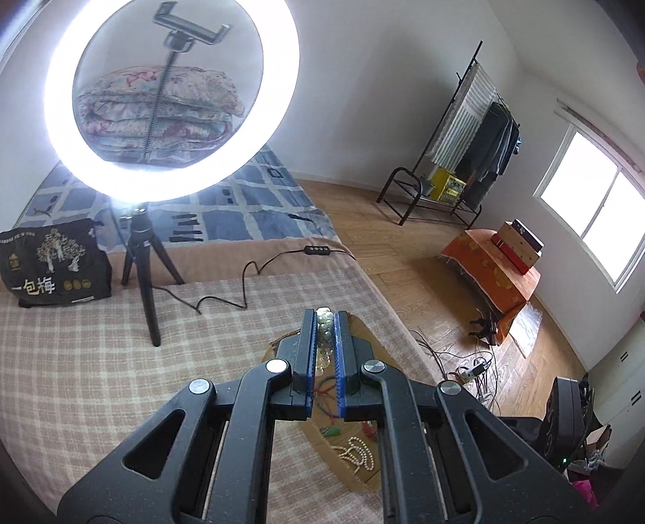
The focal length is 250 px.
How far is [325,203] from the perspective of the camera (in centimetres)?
165.6

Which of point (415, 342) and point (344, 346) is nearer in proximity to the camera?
point (344, 346)

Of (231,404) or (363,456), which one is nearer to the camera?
(231,404)

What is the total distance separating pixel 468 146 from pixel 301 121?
4.850 ft

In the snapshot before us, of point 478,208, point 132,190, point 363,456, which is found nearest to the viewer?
point 132,190

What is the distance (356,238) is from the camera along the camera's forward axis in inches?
57.19

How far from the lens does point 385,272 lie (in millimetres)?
1299

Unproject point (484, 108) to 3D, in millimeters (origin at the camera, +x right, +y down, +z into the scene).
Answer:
(1393, -1251, 1530)

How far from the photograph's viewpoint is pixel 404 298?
1183 millimetres

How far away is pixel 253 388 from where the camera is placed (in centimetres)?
6.6

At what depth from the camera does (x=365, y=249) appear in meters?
1.397

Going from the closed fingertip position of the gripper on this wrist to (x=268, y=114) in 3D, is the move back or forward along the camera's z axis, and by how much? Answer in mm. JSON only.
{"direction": "forward", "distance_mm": 80}

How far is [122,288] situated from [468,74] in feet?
7.282

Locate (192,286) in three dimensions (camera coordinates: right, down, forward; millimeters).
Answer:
(-235, 58, 400)

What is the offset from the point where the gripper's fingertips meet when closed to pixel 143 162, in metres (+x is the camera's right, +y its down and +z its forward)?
(-0.185, -0.129, 0.064)

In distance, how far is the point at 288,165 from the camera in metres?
1.697

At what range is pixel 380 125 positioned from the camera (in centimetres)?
177.4

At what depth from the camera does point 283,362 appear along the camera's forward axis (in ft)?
0.261

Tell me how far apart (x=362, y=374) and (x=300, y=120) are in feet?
5.546

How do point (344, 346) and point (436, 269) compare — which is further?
point (436, 269)

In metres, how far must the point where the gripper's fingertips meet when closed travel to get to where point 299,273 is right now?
0.409

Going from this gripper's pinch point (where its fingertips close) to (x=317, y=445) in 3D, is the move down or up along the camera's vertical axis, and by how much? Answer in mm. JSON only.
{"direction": "down", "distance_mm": 217}

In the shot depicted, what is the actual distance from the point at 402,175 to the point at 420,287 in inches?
48.08

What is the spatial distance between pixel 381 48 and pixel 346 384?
6.331 feet

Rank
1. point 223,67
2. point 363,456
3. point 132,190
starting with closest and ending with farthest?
1. point 132,190
2. point 363,456
3. point 223,67

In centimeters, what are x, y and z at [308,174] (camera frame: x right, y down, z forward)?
(-11.1, -60.3, 183.1)

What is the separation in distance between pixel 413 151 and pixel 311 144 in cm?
106.5
